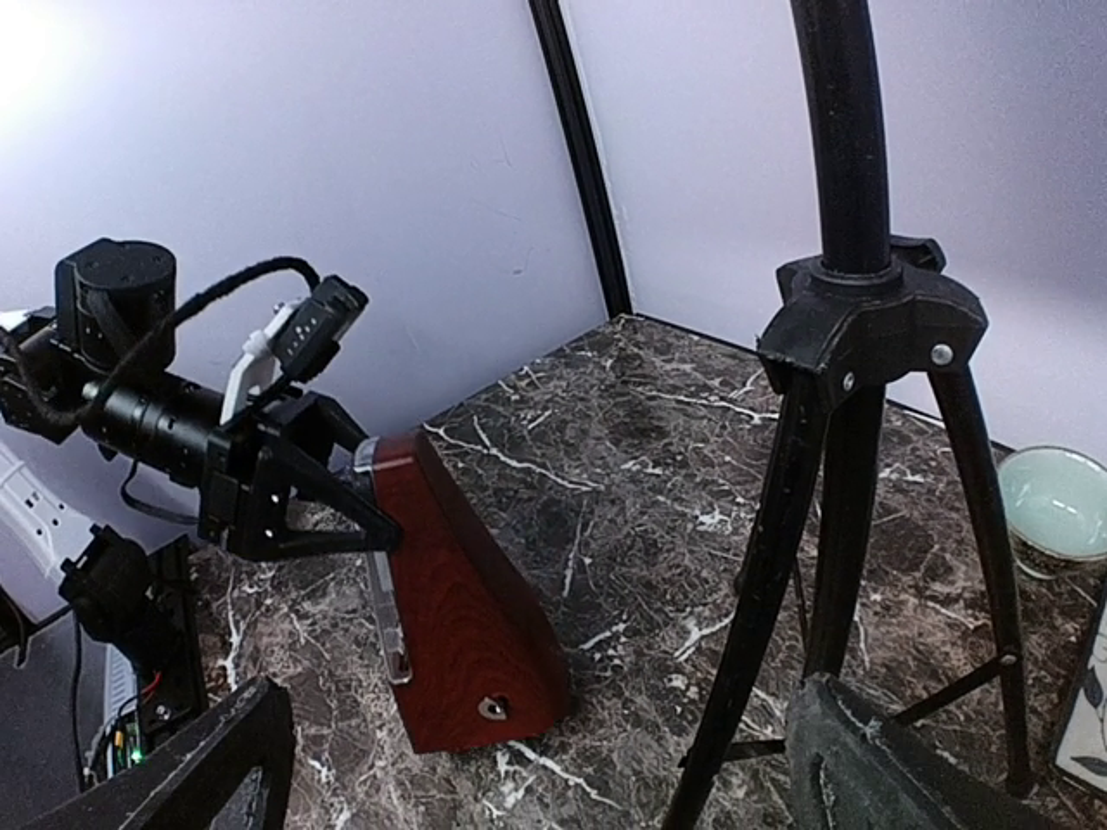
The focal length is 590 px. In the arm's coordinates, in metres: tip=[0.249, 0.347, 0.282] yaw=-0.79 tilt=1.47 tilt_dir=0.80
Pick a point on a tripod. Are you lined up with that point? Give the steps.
Tripod: pixel (832, 519)
Spot straight below the gripper: below the image
Offset right in the image ≈ 0.089 m
Offset up in the image ≈ 0.081 m
Image right, in the arm's axes = (cos(yaw), sin(yaw)) = (cos(-0.79), sin(-0.79)) = (0.704, -0.710)
Image up, in the arm's axes = (-sin(yaw), cos(yaw)) = (0.710, 0.704)
Move = offset right · image right + offset up · image up = 0.089 · (0.704, -0.710) + 0.081 · (0.710, 0.704) = (0.120, -0.006) m
New position = tip + move = (0.249, 0.347) + (0.120, -0.006) = (0.369, 0.341) m
Distance to move = √(0.120² + (-0.006)²) = 0.120 m
Lined up (within 0.02 m)? 0.120 ≥ 0.02, so no
